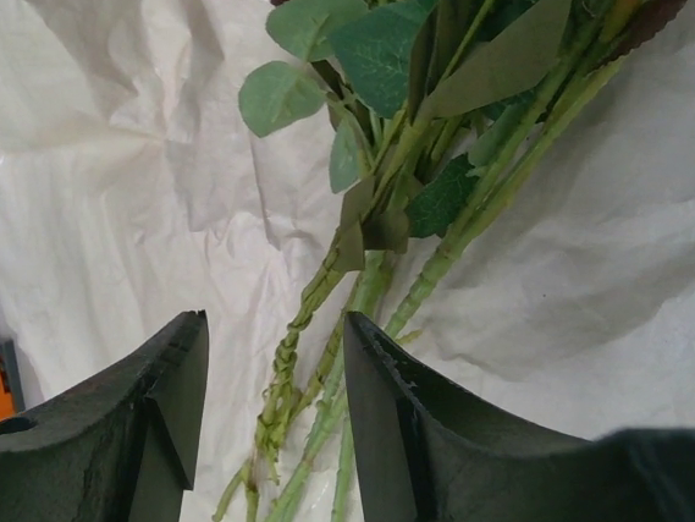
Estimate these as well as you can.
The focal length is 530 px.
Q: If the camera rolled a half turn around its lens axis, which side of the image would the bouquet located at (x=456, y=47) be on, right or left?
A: left
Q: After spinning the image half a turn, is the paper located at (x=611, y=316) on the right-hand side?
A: no
